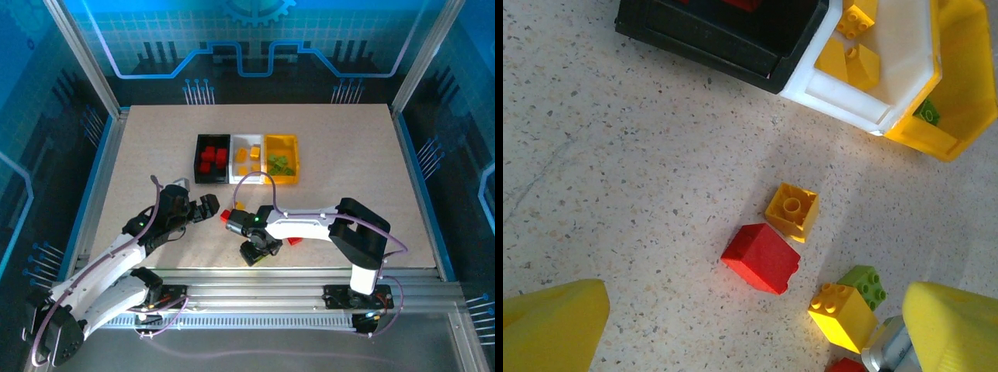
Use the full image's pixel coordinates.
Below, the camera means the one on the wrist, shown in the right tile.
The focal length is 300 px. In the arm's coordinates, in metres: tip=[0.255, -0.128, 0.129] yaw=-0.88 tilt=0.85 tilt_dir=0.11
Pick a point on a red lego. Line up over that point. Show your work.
Red lego: at (760, 257)
Going straight down, the gripper lands at: (656, 271)
Gap right in the picture ≈ 0.060 m
Gap up in the picture ≈ 0.009 m
Picture right, in the arm's axes = (cos(yaw), sin(yaw)) = (cos(-0.88), sin(-0.88)) = (0.637, -0.771)
Picture up, in the arm's axes = (-sin(yaw), cos(yaw)) = (0.771, 0.637)
Move = gap right × picture right + gap up × picture up = 0.060 × (0.637, -0.771) + 0.009 × (0.771, 0.637) = (0.045, -0.041) m
Goal = tip + move = (0.255, -0.128) + (0.045, -0.041) = (0.300, -0.169) m
Length of the move = √(0.045² + (-0.041)²) = 0.061 m
Lined up to begin with (within 0.02 m)? 0.061 ≥ 0.02, so no
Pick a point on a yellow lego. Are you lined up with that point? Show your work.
Yellow lego: at (792, 210)
Going straight down, the gripper lands at: (656, 271)
Gap right in the picture ≈ 0.101 m
Gap up in the picture ≈ 0.045 m
Picture right, in the arm's axes = (cos(yaw), sin(yaw)) = (cos(-0.88), sin(-0.88)) = (0.637, -0.771)
Picture up, in the arm's axes = (-sin(yaw), cos(yaw)) = (0.771, 0.637)
Move = gap right × picture right + gap up × picture up = 0.101 × (0.637, -0.771) + 0.045 × (0.771, 0.637) = (0.099, -0.049) m
Goal = tip + move = (0.255, -0.128) + (0.099, -0.049) = (0.354, -0.177) m
Length of the move = √(0.099² + (-0.049)²) = 0.110 m
Lined up (within 0.02 m)? 0.110 ≥ 0.02, so no
